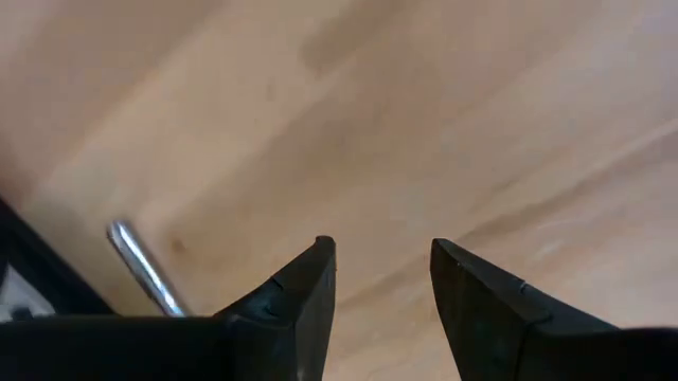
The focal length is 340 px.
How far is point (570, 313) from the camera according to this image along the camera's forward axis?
0.060 meters

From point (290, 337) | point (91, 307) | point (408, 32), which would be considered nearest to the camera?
point (290, 337)

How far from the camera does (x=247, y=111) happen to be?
14.3 centimetres

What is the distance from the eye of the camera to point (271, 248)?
0.530ft

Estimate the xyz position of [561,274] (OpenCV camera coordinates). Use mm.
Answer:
(98, 36, 152)

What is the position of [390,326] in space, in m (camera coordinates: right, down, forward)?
(0.024, 0.065, 0.169)

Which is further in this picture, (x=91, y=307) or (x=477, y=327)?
(x=91, y=307)

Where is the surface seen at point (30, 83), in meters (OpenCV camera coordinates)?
(-0.135, -0.048, 0.147)

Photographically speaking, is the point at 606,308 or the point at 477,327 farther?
the point at 606,308

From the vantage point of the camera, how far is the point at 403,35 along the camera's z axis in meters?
0.128

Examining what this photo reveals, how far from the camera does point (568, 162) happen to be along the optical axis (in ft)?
0.448

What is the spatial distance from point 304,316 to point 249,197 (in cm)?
9.8

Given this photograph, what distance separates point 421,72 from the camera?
0.131 m

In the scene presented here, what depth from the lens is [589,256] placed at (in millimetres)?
148

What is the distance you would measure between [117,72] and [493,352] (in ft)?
0.548

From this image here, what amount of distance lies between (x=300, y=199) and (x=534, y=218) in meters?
0.101

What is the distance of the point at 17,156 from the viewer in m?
0.159

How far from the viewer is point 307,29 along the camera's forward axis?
13.1cm

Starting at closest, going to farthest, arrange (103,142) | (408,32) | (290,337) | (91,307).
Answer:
(290,337)
(408,32)
(103,142)
(91,307)

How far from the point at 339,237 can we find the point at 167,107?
9.3cm

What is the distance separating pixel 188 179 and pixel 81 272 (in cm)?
8.4

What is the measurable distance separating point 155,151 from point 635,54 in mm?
194
